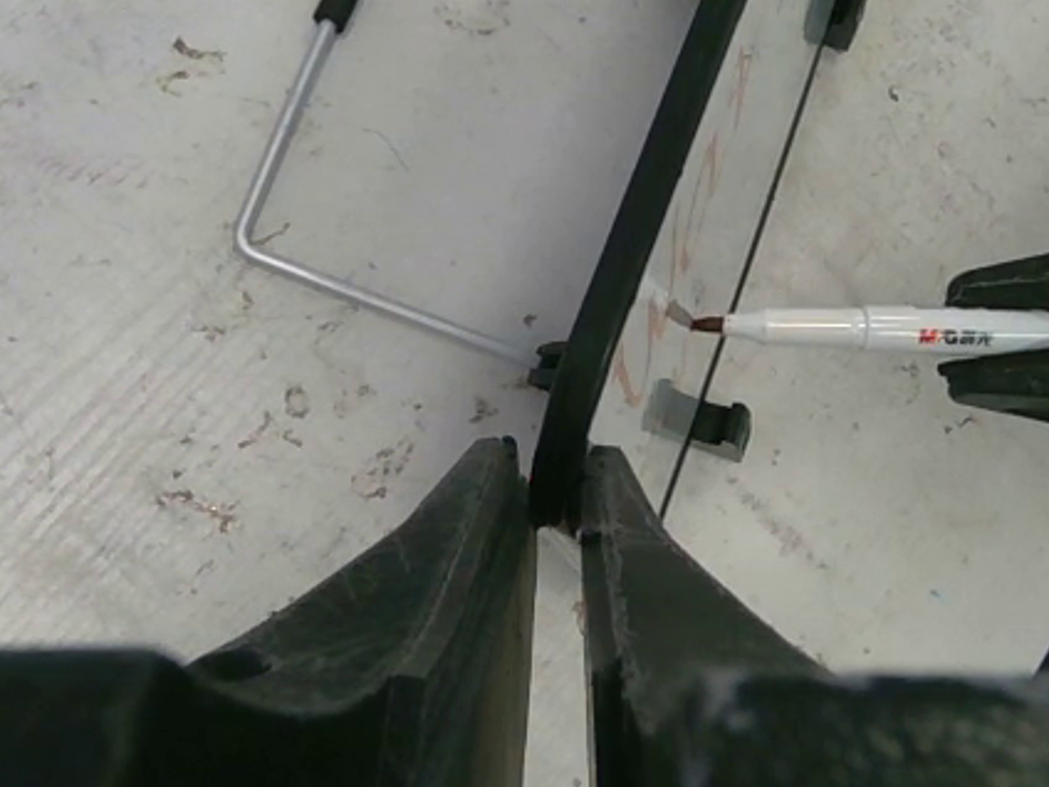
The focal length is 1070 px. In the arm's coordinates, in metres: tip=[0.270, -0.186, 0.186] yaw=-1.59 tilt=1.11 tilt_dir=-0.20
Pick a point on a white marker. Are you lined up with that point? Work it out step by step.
White marker: at (874, 330)
Spot straight below the gripper: (363, 507)
Error right in the picture ≈ 0.081 m
Error up in the picture ≈ 0.034 m
Picture right, in the arm's axes = (cos(yaw), sin(yaw)) = (cos(-1.59), sin(-1.59)) = (-0.019, -1.000)
Picture up, in the arm's axes = (-sin(yaw), cos(yaw)) = (1.000, -0.019)
Move = error right × picture right + error up × picture up = 0.081 × (-0.019, -1.000) + 0.034 × (1.000, -0.019) = (0.032, -0.082) m
Goal = tip + move = (0.270, -0.186) + (0.032, -0.082) = (0.302, -0.268) m
Distance to move = √(0.032² + (-0.082)²) = 0.088 m
Lined up (within 0.02 m)? 0.088 ≥ 0.02, so no
